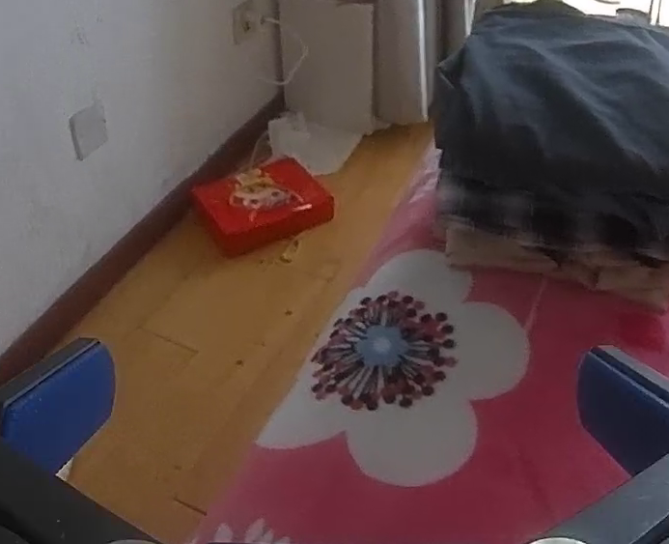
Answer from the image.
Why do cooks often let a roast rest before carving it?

Resting helps the meat hold on to more of its juices when it is cut.

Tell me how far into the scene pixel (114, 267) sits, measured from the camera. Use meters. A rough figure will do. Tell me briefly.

Roughly 1.4 metres from the viewpoint.

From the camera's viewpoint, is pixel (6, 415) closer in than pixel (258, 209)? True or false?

true

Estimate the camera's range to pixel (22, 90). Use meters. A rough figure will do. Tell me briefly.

I'd say 1.0 metres.

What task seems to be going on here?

It may be folding or stacking clothes, since there is a neat pile of fabric in front of the open gripper, but the photo alone doesn't make the task certain.

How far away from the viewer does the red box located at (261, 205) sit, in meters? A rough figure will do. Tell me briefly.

Roughly 1.5 metres.

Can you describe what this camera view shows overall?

The view shows part of a room with a wooden floor, a plain pale wall and a bright pink fabric surface with a large white flower on it. A stack of folded dark and light fabric, which looks like clothing, sits on the pink surface, and a red box with some small items on top is on the floor near the wall. Two blue gripper fingers reach in from the left and right edges.

